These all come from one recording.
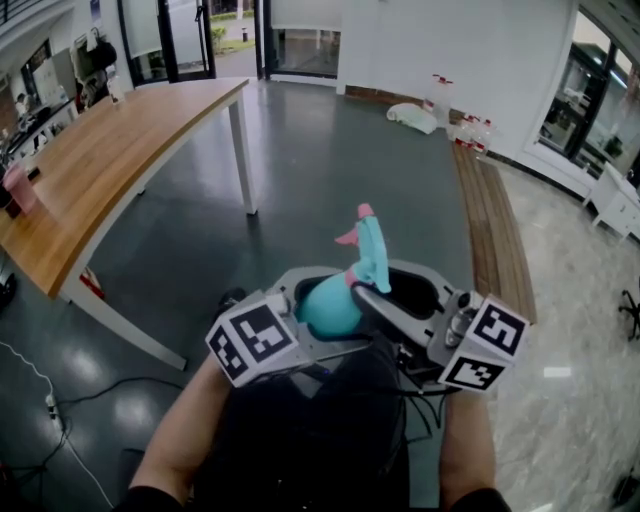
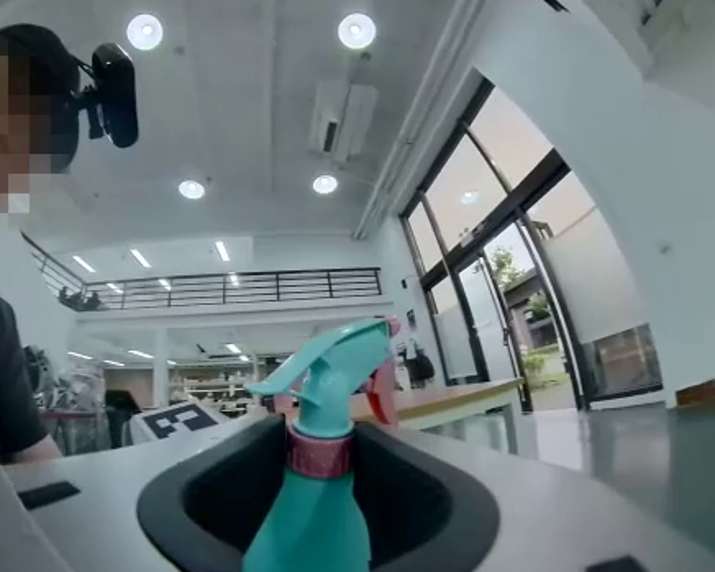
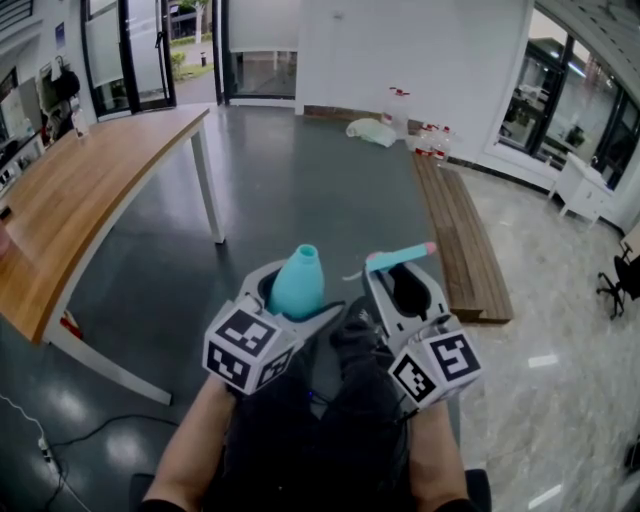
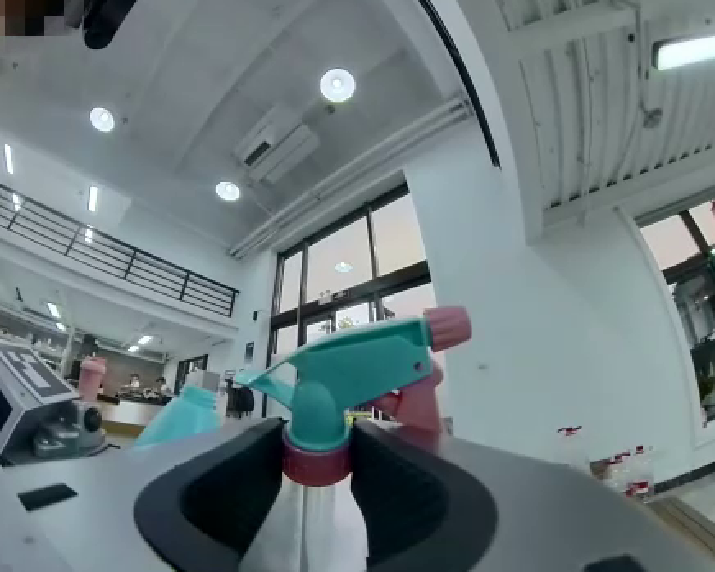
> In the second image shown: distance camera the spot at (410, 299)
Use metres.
4.63
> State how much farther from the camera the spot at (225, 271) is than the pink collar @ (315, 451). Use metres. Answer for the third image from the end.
4.76
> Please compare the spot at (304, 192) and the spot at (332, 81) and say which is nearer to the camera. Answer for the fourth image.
spot at (332, 81)
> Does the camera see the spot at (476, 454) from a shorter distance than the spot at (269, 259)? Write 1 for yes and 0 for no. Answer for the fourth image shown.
1
